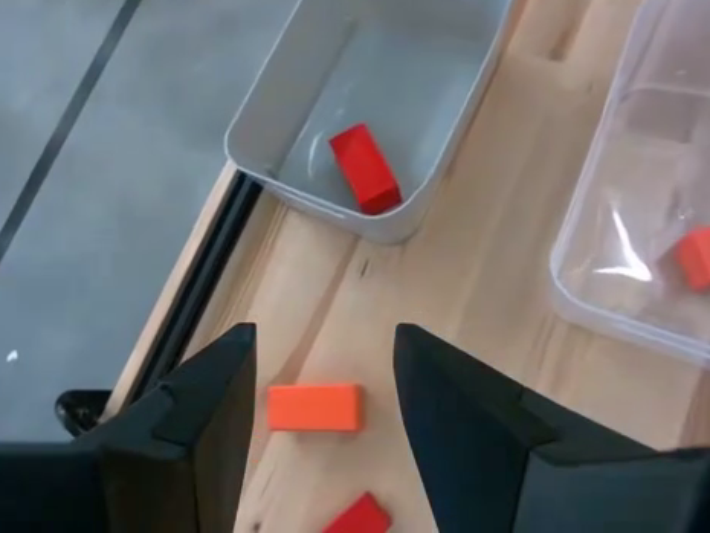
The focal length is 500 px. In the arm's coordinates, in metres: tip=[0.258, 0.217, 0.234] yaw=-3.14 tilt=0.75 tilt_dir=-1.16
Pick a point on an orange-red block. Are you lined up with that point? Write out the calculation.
Orange-red block: pixel (316, 407)
Going straight down, the gripper lands at: (433, 401)
Error right in the picture ≈ -0.072 m
Error up in the picture ≈ -0.004 m
Picture right, in the arm's axes = (cos(yaw), sin(yaw)) = (cos(-3.14), sin(-3.14)) = (-1.000, -0.002)
Picture up, in the arm's axes = (-sin(yaw), cos(yaw)) = (0.002, -1.000)
Move = error right × picture right + error up × picture up = -0.072 × (-1.000, -0.002) + (-0.004) × (0.002, -1.000) = (0.072, 0.004) m
Target = tip + move = (0.258, 0.217) + (0.072, 0.004) = (0.330, 0.221) m
Distance to move = √(0.072² + 0.004²) = 0.072 m
Lined up (within 0.02 m)? 0.072 ≥ 0.02, so no
